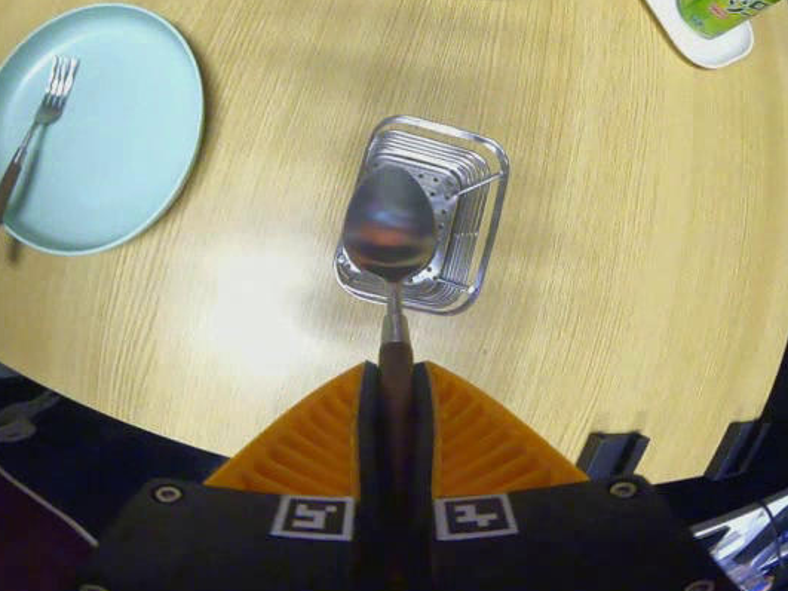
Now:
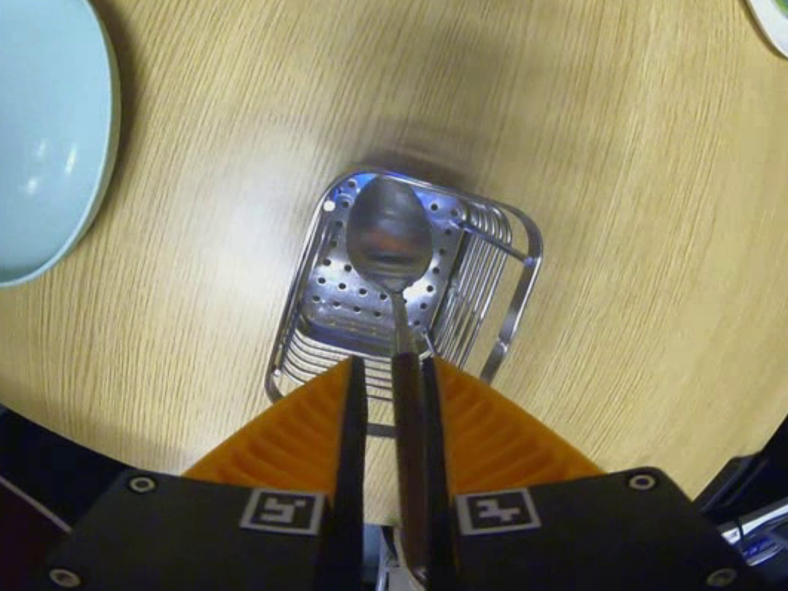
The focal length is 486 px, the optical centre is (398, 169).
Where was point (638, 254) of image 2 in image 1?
[594, 222]
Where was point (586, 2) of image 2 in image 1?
[535, 39]
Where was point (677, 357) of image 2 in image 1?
[644, 310]
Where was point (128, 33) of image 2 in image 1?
[200, 64]
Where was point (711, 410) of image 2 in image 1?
[688, 365]
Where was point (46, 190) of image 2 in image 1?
[129, 180]
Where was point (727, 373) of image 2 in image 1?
[695, 329]
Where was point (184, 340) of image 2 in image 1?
[239, 301]
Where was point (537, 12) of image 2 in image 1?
[499, 49]
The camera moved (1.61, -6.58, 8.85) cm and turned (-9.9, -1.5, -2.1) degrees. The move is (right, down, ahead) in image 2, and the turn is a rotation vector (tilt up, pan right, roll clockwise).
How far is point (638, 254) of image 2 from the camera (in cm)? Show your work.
In image 1: (594, 222)
Lens distortion: too large to triangulate
Estimated depth: about 25.7 cm
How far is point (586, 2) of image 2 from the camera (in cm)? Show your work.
In image 1: (535, 39)
Lens distortion: too large to triangulate
Estimated depth: about 25.3 cm
